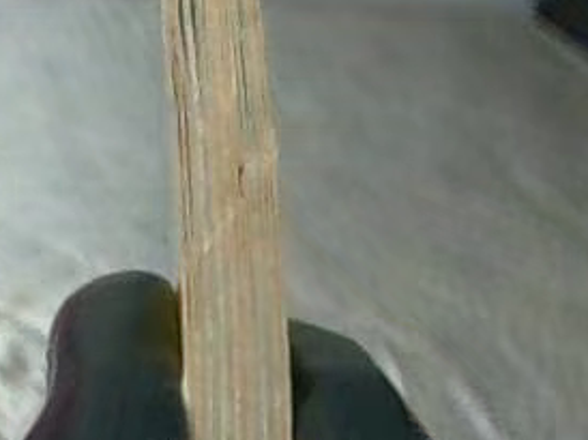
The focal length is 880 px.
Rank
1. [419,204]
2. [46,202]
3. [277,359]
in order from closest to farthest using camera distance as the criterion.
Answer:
1. [277,359]
2. [46,202]
3. [419,204]

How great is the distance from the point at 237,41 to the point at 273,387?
1.39 inches

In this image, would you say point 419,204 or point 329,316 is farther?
point 419,204

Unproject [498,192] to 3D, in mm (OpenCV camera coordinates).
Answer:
(221, -29, 1017)

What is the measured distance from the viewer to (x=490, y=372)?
0.729 metres

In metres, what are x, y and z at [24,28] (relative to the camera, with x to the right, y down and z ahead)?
(-0.360, -0.257, 1.150)

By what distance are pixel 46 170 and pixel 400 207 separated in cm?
36.5

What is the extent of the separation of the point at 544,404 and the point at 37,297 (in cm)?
40.6

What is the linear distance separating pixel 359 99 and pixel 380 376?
1105 millimetres

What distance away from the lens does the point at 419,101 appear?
1.201 m

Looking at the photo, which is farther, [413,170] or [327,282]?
[413,170]

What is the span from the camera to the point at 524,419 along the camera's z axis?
68.8 cm

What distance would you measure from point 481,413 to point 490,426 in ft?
0.043

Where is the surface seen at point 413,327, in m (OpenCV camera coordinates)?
(0.098, 0.091, 0.757)

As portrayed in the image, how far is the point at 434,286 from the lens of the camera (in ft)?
2.697

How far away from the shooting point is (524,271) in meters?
0.882

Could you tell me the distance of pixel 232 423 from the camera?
70mm

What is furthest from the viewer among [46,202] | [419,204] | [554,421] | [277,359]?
[419,204]

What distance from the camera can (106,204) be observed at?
81.5 cm

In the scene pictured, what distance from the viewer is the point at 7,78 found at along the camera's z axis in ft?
3.301

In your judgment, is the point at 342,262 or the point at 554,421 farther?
the point at 342,262

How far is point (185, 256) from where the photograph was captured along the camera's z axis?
78 mm

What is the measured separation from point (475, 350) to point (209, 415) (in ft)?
2.310
